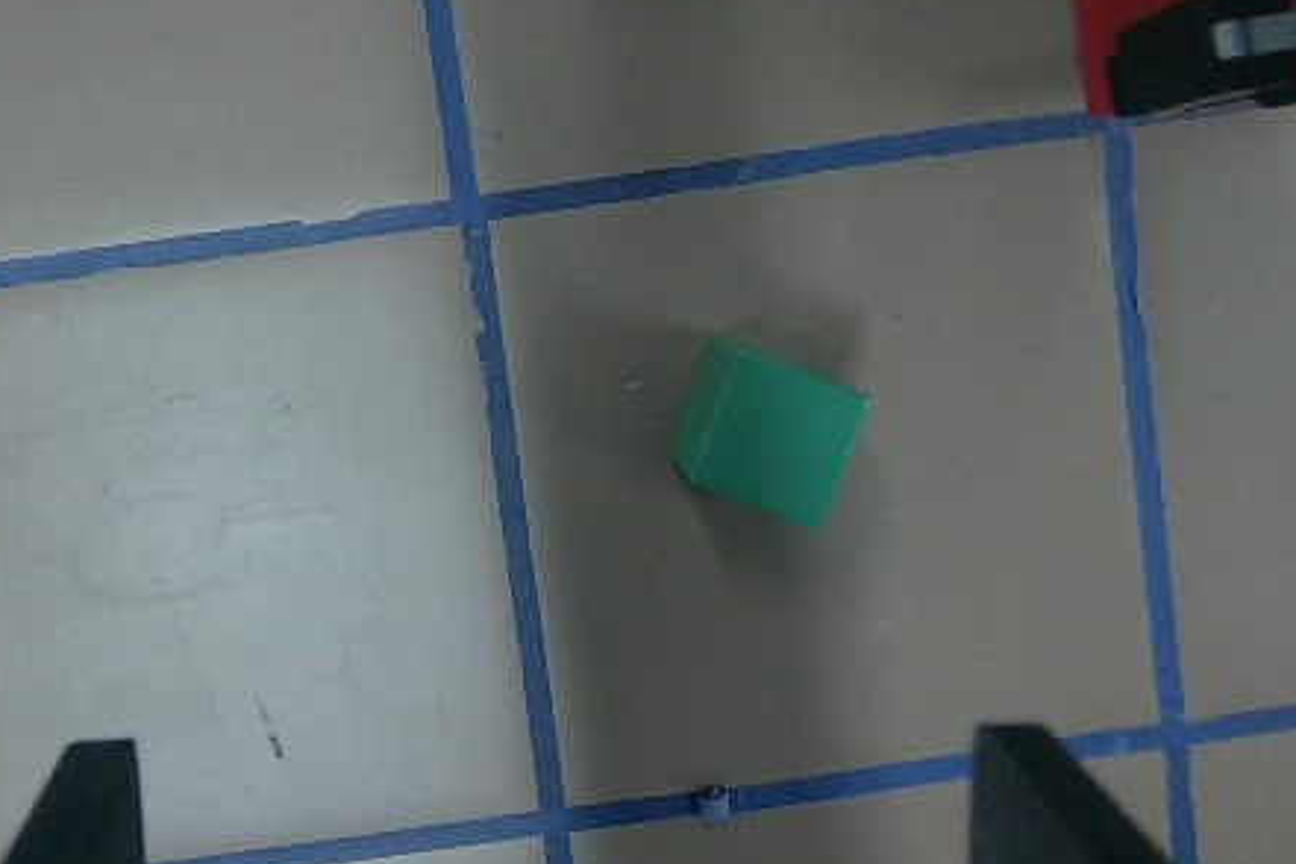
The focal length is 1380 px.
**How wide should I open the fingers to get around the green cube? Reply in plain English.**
Approximately 2.3 inches.

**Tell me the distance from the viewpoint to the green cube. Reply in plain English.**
Approximately 18.3 inches.

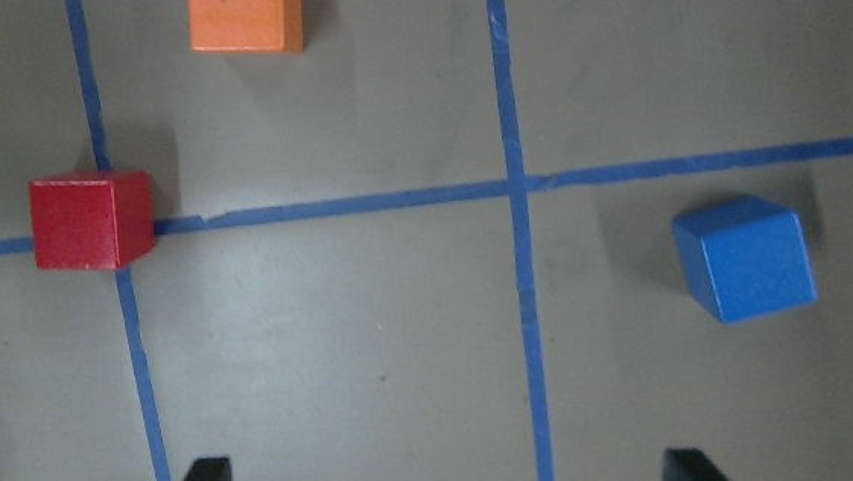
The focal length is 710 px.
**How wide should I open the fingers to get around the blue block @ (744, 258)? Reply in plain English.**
Approximately 2.4 inches.

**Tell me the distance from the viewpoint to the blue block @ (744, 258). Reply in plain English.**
Approximately 14.1 inches.

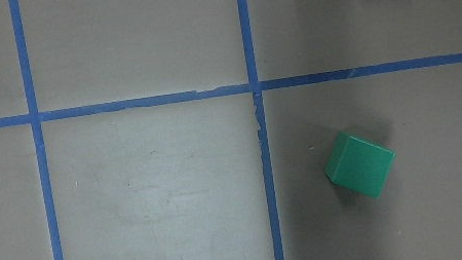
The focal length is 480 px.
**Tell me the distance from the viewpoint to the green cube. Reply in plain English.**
Approximately 18.3 inches.

